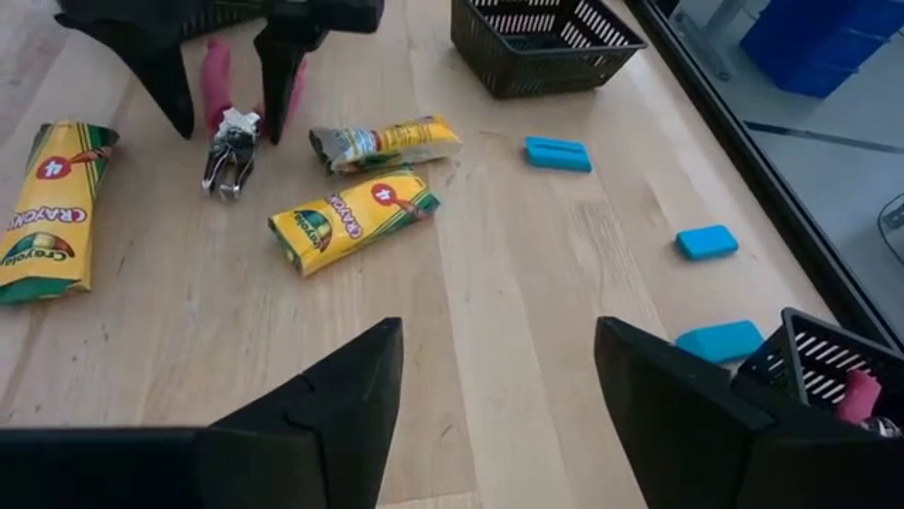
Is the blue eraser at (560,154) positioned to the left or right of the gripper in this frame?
Right

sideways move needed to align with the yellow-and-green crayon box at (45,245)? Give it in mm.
190 mm to the left

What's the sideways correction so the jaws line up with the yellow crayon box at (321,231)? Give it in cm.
8.1 cm to the left

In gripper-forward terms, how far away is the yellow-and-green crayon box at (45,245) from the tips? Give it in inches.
~3.6 in

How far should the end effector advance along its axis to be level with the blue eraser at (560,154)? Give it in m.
~0.262 m

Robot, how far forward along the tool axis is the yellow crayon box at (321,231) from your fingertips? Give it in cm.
~13.6 cm

